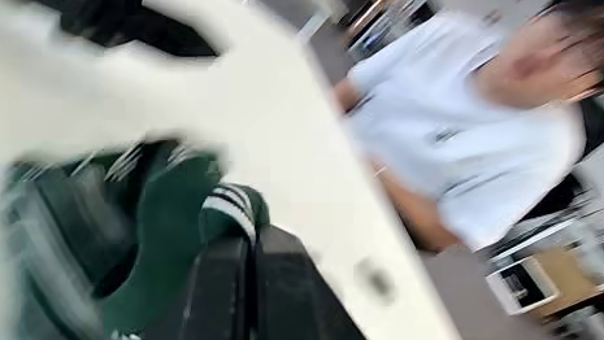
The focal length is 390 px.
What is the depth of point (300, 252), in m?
0.079
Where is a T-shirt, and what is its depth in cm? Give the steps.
Pixel: (485, 160)
Opposite edges: (384, 49), (540, 197)
Size in pixels = √((540 − 384)² + (197 − 49)²) = 215 px
True size ≈ 48.6 cm
Distance = focal length × true size / size in pixels = 390 × 48.6 / 215 = 88.2 cm
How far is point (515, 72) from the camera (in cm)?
81.0
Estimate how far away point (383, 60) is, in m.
0.977
